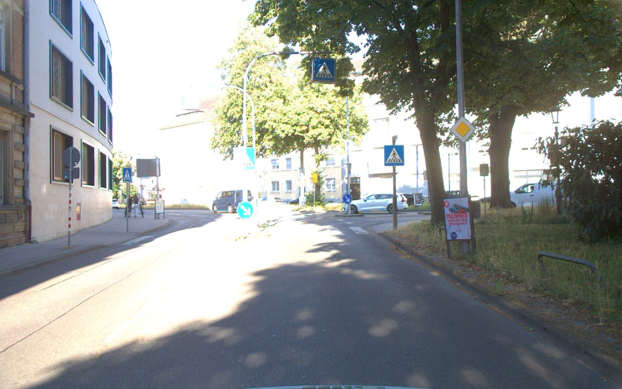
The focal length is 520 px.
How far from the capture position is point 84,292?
27.8ft

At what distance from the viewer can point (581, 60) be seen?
1605cm

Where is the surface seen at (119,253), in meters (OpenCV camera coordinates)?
(-5.55, 1.68, 14.79)

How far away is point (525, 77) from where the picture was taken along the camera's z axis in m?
15.9

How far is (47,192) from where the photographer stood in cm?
1920

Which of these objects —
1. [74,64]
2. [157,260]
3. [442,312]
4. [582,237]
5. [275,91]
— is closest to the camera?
[442,312]

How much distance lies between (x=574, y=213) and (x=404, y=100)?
8.77 metres

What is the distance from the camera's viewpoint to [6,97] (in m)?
15.8

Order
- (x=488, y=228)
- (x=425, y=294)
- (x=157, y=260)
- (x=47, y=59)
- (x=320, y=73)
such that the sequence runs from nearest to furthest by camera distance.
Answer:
(x=425, y=294), (x=157, y=260), (x=488, y=228), (x=320, y=73), (x=47, y=59)

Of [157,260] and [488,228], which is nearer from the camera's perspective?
[157,260]

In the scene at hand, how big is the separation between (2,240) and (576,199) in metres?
15.2

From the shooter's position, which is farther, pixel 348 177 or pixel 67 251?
pixel 348 177

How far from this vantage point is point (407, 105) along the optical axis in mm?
18612

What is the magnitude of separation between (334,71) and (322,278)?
1053cm

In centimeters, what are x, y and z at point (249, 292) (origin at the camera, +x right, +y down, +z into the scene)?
(-104, 151, 816)

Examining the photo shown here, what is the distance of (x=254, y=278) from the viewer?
372 inches

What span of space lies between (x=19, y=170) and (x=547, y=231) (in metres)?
15.6

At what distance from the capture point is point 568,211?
34.6ft

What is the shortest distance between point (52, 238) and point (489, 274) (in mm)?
16529

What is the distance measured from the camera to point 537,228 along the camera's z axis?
13.1 m

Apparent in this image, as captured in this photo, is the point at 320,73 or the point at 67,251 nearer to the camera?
the point at 67,251

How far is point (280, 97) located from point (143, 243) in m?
31.1

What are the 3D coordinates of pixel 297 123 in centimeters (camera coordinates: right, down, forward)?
(-154, -536, 4304)
